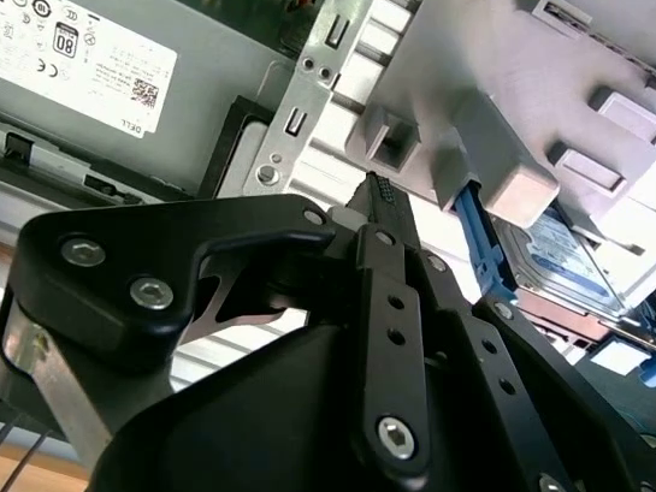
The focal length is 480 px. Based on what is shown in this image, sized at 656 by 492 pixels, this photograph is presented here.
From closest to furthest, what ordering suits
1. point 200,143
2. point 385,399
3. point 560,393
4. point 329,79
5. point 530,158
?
point 385,399 → point 560,393 → point 329,79 → point 200,143 → point 530,158

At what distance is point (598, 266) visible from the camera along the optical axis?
1.028 ft

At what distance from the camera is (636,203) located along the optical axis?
38.0 centimetres

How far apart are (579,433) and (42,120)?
0.227 m

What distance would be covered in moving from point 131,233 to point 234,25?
0.133 meters

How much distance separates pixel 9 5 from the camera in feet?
0.602

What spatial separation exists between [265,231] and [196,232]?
1.5 cm

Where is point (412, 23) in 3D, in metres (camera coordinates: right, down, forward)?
(0.057, -0.150, 0.314)

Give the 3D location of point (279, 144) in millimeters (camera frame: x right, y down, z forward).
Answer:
(-19, -41, 193)

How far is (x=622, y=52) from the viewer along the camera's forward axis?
295mm

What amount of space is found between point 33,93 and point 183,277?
0.171m

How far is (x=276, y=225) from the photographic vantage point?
10.5cm

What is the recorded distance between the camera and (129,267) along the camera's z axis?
0.255 ft

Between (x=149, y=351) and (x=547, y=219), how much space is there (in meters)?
0.330

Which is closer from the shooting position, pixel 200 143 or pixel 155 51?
pixel 155 51

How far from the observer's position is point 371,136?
0.333m

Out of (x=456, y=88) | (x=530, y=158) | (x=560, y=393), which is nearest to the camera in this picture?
(x=560, y=393)

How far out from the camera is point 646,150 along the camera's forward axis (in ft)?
1.135

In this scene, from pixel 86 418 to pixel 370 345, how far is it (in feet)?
0.142

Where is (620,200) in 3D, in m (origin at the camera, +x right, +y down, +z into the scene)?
(0.235, -0.037, 0.371)

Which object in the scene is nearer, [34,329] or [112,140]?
[34,329]

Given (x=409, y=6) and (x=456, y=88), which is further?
(x=456, y=88)

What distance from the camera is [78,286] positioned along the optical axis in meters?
0.071
